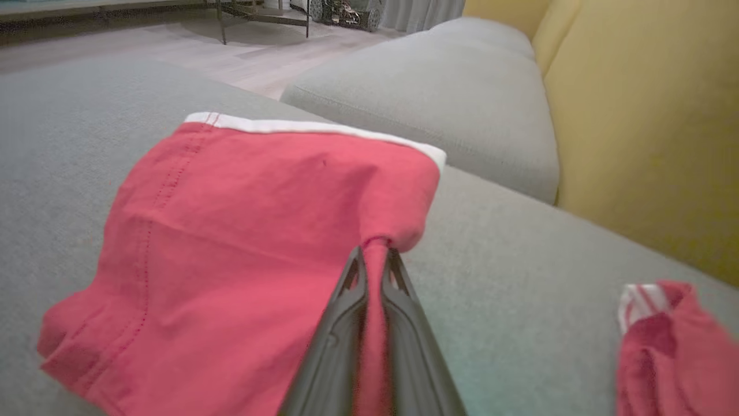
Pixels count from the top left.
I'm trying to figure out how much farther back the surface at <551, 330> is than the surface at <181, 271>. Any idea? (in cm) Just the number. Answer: 6.0
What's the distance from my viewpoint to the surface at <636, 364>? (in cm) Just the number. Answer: 14.8
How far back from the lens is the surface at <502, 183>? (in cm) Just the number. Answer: 47.7
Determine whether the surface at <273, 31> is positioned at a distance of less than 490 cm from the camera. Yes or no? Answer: Yes
